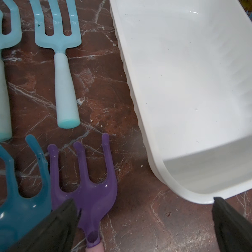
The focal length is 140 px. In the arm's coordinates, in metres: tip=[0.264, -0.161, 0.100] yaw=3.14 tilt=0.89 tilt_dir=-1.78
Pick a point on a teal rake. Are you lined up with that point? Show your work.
Teal rake: pixel (2, 207)
Where the gripper would land if it went straight down: (126, 197)
Offset right in the image ~ -0.125 m
Offset up in the image ~ -0.006 m
Image right, in the arm's axes = (cos(yaw), sin(yaw)) = (cos(3.14), sin(3.14)) = (-1.000, 0.002)
Image up, in the arm's axes = (-sin(yaw), cos(yaw)) = (-0.002, -1.000)
Move = offset right * image right + offset up * image up = -0.125 * (-1.000, 0.002) + (-0.006) * (-0.002, -1.000) = (0.125, 0.006) m
Target = tip + move = (0.264, -0.161) + (0.125, 0.006) = (0.389, -0.155) m
Distance to move = sqrt(0.125**2 + 0.006**2) = 0.125 m
Lined up (within 0.02 m)? 0.125 >= 0.02, so no
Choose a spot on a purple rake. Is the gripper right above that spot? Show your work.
Purple rake: pixel (85, 196)
Where the gripper would land if it went straight down: (126, 197)
Offset right in the image ~ -0.047 m
Offset up in the image ~ 0.002 m
Image right, in the arm's axes = (cos(yaw), sin(yaw)) = (cos(3.14), sin(3.14)) = (-1.000, 0.002)
Image up, in the arm's axes = (-sin(yaw), cos(yaw)) = (-0.002, -1.000)
Move = offset right * image right + offset up * image up = -0.047 * (-1.000, 0.002) + 0.002 * (-0.002, -1.000) = (0.047, -0.002) m
Target = tip + move = (0.264, -0.161) + (0.047, -0.002) = (0.311, -0.163) m
Distance to move = sqrt(0.047**2 + (-0.002)**2) = 0.047 m
Lined up (within 0.02 m)? 0.047 >= 0.02, so no
